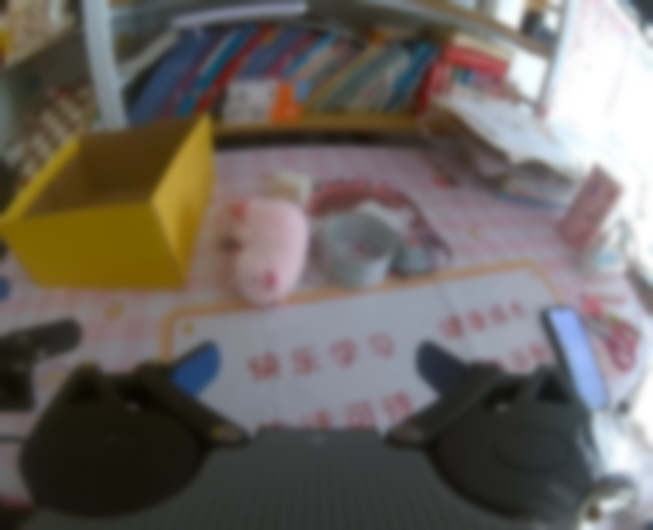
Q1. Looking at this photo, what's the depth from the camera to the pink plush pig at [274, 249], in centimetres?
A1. The z-distance from the camera to the pink plush pig at [274, 249] is 27.5 cm.

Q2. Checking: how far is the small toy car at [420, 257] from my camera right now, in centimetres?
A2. The small toy car at [420, 257] is at a depth of 31.9 cm.

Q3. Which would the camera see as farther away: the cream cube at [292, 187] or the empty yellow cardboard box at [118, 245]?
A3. From the camera's viewpoint, the farther of the cream cube at [292, 187] and the empty yellow cardboard box at [118, 245] is the cream cube.

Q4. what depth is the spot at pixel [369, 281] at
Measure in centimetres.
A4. The camera sees the spot at pixel [369, 281] at a depth of 31.4 cm.

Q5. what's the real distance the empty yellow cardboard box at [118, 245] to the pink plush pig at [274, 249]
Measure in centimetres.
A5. The 3D distance between the empty yellow cardboard box at [118, 245] and the pink plush pig at [274, 249] comes to 15.3 cm.

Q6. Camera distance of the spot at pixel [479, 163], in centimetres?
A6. The spot at pixel [479, 163] appears at a camera distance of 46.3 cm.

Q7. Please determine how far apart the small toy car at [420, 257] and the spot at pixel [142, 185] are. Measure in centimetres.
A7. The distance from the small toy car at [420, 257] to the spot at pixel [142, 185] is 42.4 cm.

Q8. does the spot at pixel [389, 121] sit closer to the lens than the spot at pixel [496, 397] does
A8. No.

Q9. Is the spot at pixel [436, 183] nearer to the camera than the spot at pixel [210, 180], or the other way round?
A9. Of the spot at pixel [210, 180] and the spot at pixel [436, 183], the one in front from the camera's view is the spot at pixel [210, 180].

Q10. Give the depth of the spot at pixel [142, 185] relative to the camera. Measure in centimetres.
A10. Measured from the camera, the spot at pixel [142, 185] is 41.7 cm away.

